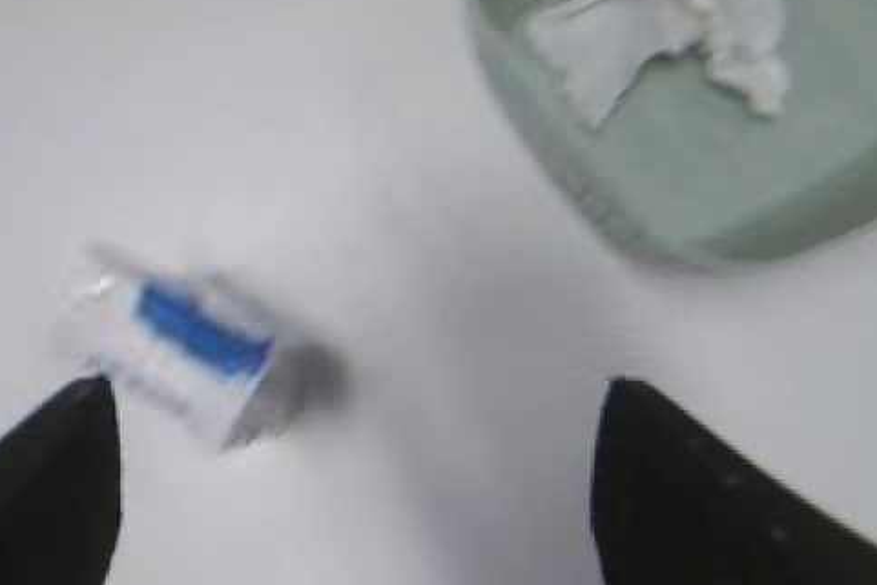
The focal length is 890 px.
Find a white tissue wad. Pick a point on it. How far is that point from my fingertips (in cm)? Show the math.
Where the fingertips would meet: pixel (354, 470), depth ≈ 12.0 cm
White tissue wad: pixel (631, 8), depth ≈ 38.0 cm
Ahead = object depth − fingertip depth = 38.0 − 12.0 = 26.0 cm
Right of the fingertips ≈ 12.3 cm
Down from the fingertips ≈ -11.9 cm
Distance = √(ahead² + right² + down²) = √(26.0² + 12.3² + (-11.9)²) = 31.1 cm
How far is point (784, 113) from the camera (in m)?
0.372
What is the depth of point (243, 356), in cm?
25.6
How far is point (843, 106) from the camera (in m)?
0.371
